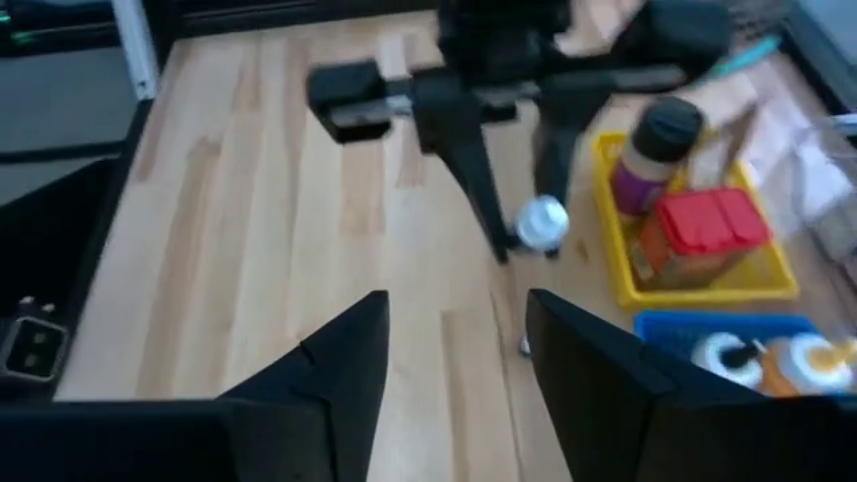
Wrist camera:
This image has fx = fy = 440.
<question>Gripper stays still; the yellow tray at 717,295 moves. Left or right in the image to align?</question>
<answer>left</answer>
<question>Could the fingertips reach the red-lidded jar at 696,240 only by traveling more than 6 in in a straight line? Answer yes or no.</question>
<answer>yes</answer>
